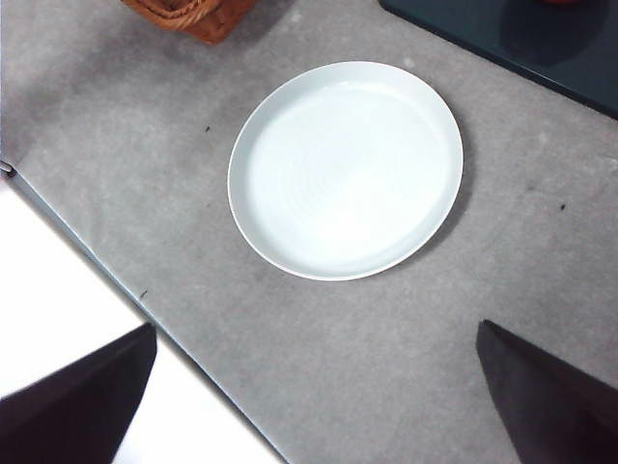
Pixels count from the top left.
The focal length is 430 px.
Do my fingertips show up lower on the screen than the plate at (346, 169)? yes
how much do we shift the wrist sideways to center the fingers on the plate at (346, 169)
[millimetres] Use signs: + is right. 23
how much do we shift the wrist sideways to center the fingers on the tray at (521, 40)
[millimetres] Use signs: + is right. 162
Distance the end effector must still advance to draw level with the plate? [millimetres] 242
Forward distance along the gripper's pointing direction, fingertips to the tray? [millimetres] 273
